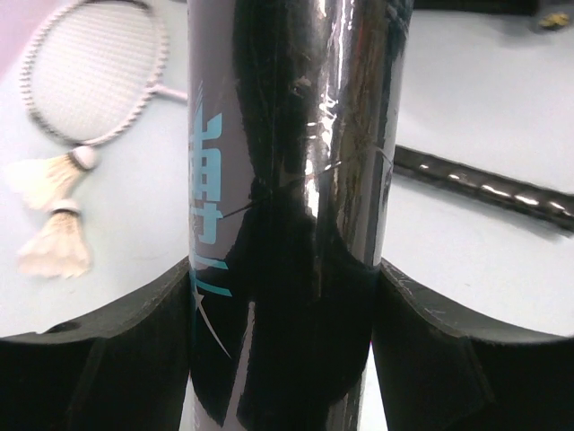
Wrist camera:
Depth estimate for the black tube seen at (297, 135), please.
8.9 centimetres
Identify whichever of the table seen at (484, 108) and the surface at (68, 217) lies farther from the camera.
the surface at (68, 217)
I'd like the distance from the camera to the surface at (314, 362).
9.9 centimetres
Which is further into the scene, the surface at (139, 416) or the surface at (199, 203)?
the surface at (199, 203)
